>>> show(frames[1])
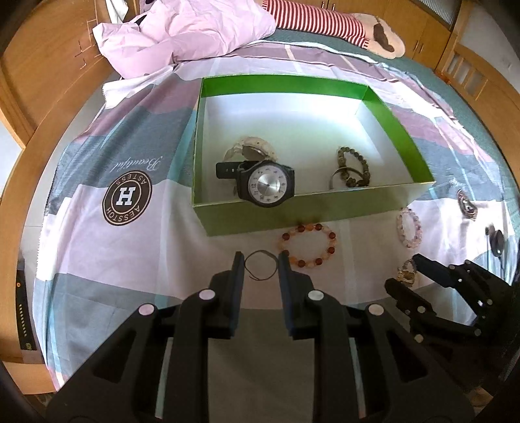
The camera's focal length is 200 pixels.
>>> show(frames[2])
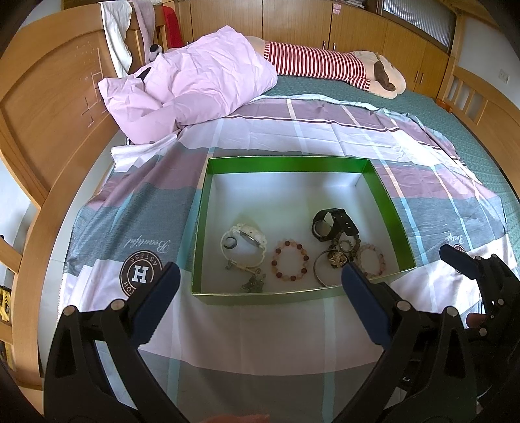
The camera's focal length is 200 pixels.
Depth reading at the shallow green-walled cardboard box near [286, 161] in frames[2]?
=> 305 mm
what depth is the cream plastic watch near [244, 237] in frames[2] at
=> 267 mm
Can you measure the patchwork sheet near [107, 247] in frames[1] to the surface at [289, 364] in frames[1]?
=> 238 mm
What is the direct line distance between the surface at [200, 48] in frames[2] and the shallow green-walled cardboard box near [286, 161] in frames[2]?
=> 509 mm
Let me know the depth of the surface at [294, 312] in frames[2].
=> 229 mm
